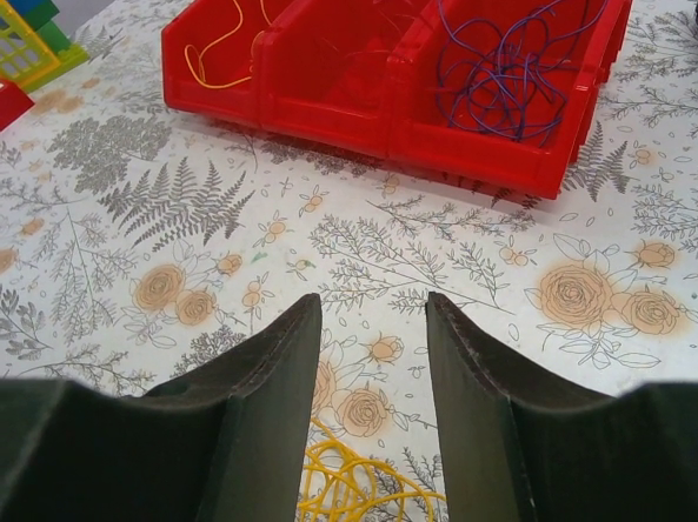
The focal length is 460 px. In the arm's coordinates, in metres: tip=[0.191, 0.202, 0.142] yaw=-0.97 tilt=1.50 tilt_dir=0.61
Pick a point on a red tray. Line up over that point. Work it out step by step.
Red tray: at (344, 80)
Spot straight below the gripper: (427, 416)
Error right in the picture ≈ -0.056 m
Error up in the picture ≈ 0.305 m
Picture right, in the arm's axes = (cos(yaw), sin(yaw)) = (cos(-0.97), sin(-0.97)) = (0.565, -0.825)
Picture up, in the arm's axes = (-sin(yaw), cos(yaw)) = (0.825, 0.565)
Move = error right * picture right + error up * picture up = -0.056 * (0.565, -0.825) + 0.305 * (0.825, 0.565) = (0.220, 0.219) m
New position = tip + move = (0.191, 0.202) + (0.220, 0.219) = (0.411, 0.421) m
Length of the move = sqrt(0.220^2 + 0.219^2) = 0.310 m
Already lined up (within 0.02 m)? 0.310 >= 0.02, so no
